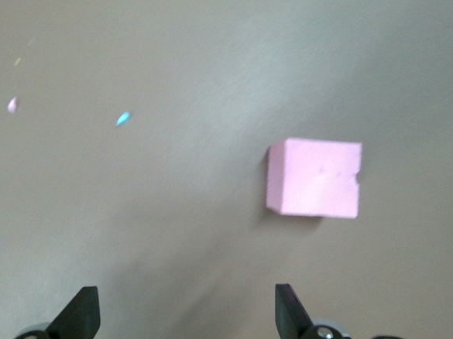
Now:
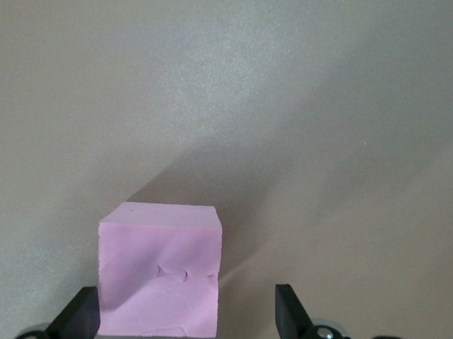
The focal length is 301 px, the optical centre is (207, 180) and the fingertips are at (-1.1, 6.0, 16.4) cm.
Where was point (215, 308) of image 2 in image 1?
[357, 196]
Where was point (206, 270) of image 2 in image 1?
[351, 171]
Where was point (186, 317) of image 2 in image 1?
[337, 201]
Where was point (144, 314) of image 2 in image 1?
[311, 199]
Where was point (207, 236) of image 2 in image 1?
[351, 149]
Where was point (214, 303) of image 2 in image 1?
[356, 193]
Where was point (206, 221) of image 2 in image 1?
[351, 143]
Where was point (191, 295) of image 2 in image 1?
[342, 186]
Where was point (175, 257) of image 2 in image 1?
[332, 162]
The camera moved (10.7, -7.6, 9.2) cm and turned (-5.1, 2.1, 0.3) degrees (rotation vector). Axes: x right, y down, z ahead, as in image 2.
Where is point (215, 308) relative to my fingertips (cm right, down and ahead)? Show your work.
Match in image 1: (357, 196)
Lens distortion: small
Without the rotation = (357, 196) rotated by (5.1, -2.1, -0.3) degrees = (343, 168)
Disparity in y = 168 - 308 = -140 px
Pixels from centre = 168 - 180 = -12 px
Depth = (focal length * move down - pixels from centre * move ahead) / disparity = (301 * (-7.6) - (-12) * 9.2) / (-140) = (-2287.6 - (-110.4)) / (-140) = -2177.2 / (-140) = 15.6 cm
Right of the camera = (x - centre x) * depth / focal length = (215 - 207) * 15.6 / 301 = 0.4 cm
Down from the camera = (y - centre y) * depth / focal length = (308 - 180) * 15.6 / 301 = 6.6 cm
Offset = (right, down, depth) - fingertips = (0.4, 6.6, 15.6) - (-1.1, 6.0, 16.4) = (1.5, 0.6, -0.8) cm
Is that point where the fingertips would close? yes
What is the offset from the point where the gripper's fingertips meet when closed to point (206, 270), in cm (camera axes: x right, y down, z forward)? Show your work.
Match in image 1: (351, 171)
Lens distortion: small
Without the rotation = (351, 171) rotated by (5.1, -2.1, -0.3) degrees = (338, 144)
Disparity in x = 338 - 206 = 132 px
Pixels from centre = 338 - 207 = 131 px
Depth = (focal length * move right - pixels from centre * move ahead) / disparity = (301 * 10.7 - 131 * 9.2) / 132 = (3220.7 - 1205.2) / 132 = 2015.5 / 132 = 15.3 cm
Right of the camera = (x - centre x) * depth / focal length = (206 - 207) * 15.3 / 301 = -0.1 cm
Down from the camera = (y - centre y) * depth / focal length = (270 - 180) * 15.3 / 301 = 4.6 cm
Offset = (right, down, depth) - fingertips = (-0.1, 4.6, 15.3) - (-1.1, 6.0, 16.4) = (1.0, -1.4, -1.1) cm
Is that point where the fingertips would close? maybe
